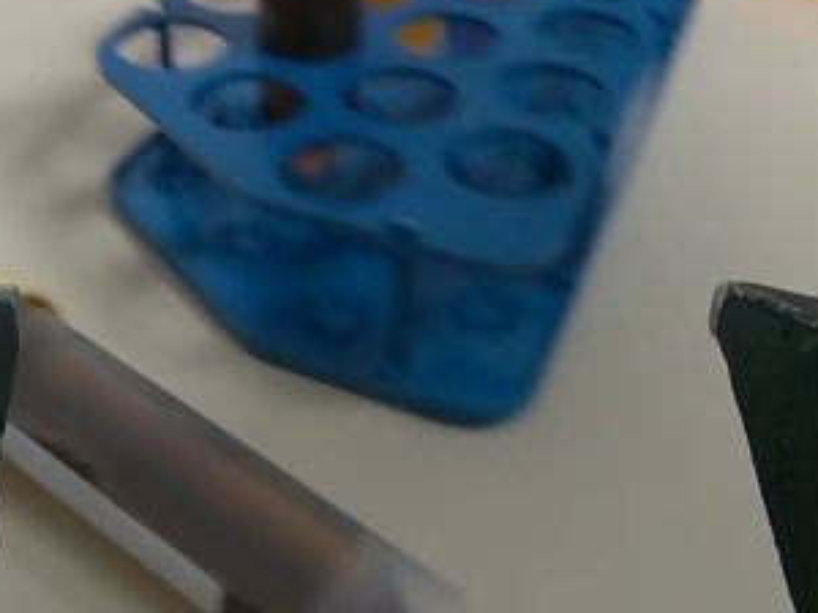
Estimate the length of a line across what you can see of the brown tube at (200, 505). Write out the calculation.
True size ≈ 2.9 cm
Opposite edges: (152, 574), (243, 445)
Size in pixels = √((243 - 152)² + (574 - 445)²) = 158 px
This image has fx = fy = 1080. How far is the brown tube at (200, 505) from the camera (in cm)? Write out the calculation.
Depth = focal length × true size / size in pixels = 1080 × 2.9 / 158 = 19.8 cm
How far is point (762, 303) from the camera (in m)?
0.093
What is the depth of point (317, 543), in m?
0.187
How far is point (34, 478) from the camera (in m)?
0.216
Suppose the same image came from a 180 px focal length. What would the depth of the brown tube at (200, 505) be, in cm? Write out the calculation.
Depth = focal length × true size / size in pixels = 180 × 2.9 / 158 = 3.3 cm
